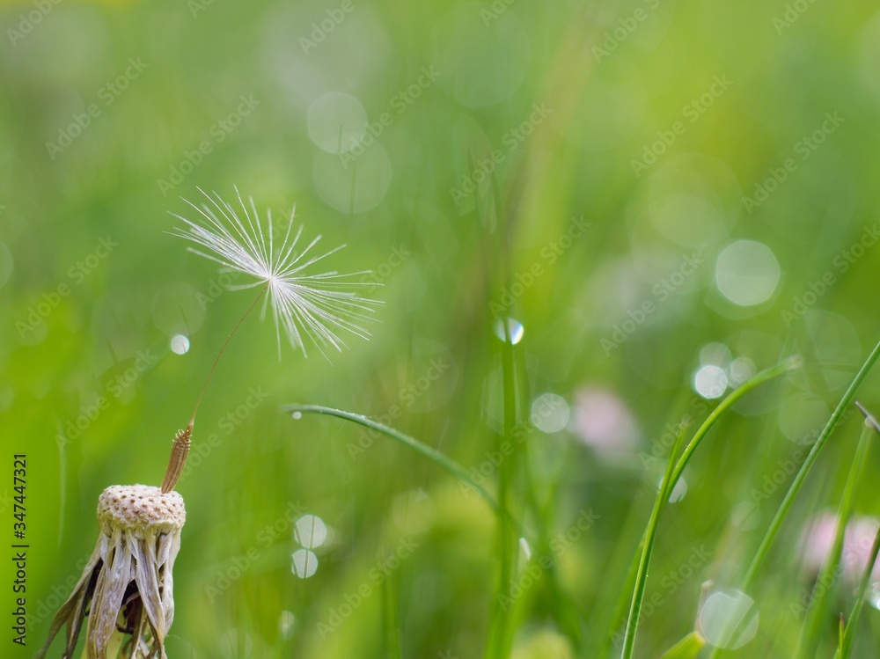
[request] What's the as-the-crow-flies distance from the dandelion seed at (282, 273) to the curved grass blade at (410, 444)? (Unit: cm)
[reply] approx 1.2 cm
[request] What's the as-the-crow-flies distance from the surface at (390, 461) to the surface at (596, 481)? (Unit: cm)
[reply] approx 1.8 cm
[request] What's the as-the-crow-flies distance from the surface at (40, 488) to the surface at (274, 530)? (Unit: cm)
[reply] approx 1.5 cm
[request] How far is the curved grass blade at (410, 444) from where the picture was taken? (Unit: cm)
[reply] Maybe 7.0 cm.
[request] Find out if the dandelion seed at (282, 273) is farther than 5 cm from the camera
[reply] Yep
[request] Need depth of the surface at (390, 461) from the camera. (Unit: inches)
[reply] That's 3.5 in.
